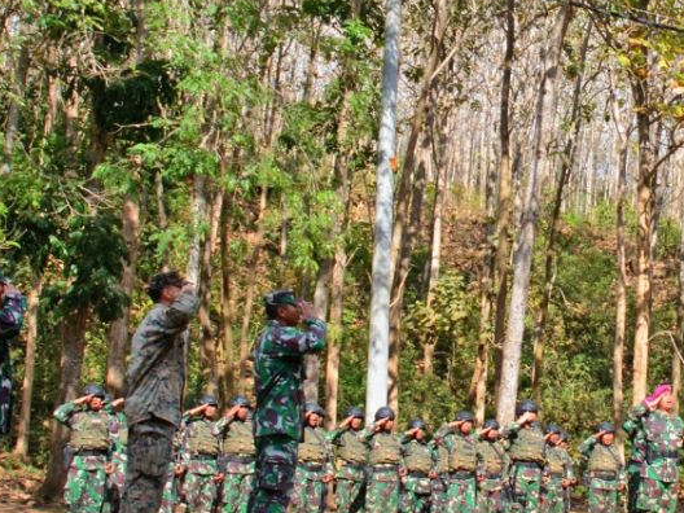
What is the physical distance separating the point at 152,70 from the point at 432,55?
7.30 m

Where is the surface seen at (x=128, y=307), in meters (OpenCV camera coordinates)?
(-2.80, 0.68, 18.43)

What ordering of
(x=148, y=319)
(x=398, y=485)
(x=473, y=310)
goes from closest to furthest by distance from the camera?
(x=148, y=319), (x=398, y=485), (x=473, y=310)

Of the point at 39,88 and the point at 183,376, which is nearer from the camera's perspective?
the point at 183,376

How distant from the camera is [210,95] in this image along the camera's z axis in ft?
54.6

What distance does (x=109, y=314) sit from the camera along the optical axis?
17.9 meters

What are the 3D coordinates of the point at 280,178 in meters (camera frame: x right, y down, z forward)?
(-0.77, -0.99, 17.35)

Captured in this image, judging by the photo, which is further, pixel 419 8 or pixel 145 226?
pixel 419 8

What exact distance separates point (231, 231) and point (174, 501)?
16.5 m

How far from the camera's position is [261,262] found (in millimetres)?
33946

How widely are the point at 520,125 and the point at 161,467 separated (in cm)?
2431

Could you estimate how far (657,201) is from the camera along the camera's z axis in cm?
3517

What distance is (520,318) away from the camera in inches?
759

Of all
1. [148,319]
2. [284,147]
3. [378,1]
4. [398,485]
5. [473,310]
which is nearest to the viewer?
[148,319]

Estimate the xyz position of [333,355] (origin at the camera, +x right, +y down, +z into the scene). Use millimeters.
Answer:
(-137, 1746, 24001)

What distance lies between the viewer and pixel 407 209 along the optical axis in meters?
25.5

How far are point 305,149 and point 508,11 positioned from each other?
6.62 metres

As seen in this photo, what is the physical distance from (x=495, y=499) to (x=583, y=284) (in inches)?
874

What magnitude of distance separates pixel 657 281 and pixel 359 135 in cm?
2485

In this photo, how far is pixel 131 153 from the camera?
16545 mm

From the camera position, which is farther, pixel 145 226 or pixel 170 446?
pixel 145 226

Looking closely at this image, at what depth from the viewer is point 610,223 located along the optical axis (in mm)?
44143

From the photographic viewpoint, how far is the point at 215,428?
15.1m
